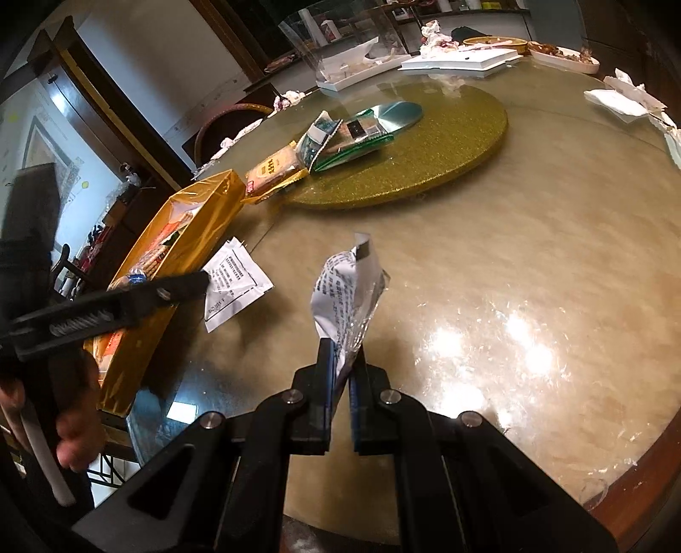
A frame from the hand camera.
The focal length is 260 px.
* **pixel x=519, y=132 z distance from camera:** 0.208 m
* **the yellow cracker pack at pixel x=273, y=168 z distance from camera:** 0.278 m
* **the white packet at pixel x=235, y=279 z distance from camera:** 0.193 m
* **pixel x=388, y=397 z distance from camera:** 0.077 m
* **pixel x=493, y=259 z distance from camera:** 0.158 m
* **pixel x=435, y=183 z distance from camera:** 0.202 m
